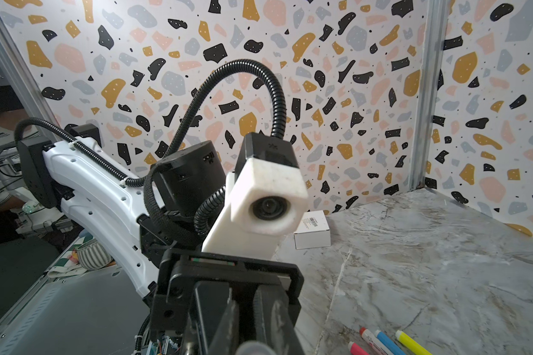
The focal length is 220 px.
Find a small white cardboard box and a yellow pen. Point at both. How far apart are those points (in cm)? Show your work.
Small white cardboard box: pixel (311, 235), depth ≈ 55.4 cm
Yellow pen: pixel (407, 341), depth ≈ 33.9 cm
Gap in the image plane ≈ 14.9 cm
Depth gap = 55.4 − 33.9 = 21.5 cm
Straight-line distance = √(gap in the image plane² + depth gap²) = √(14.9² + 21.5²) = 26.2 cm
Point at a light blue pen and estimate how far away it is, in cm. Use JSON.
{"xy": [384, 339], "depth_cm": 34.6}
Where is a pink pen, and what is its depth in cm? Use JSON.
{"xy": [358, 352], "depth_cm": 33.9}
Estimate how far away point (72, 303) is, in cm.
57.3
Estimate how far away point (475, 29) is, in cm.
50.1
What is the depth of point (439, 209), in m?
0.60
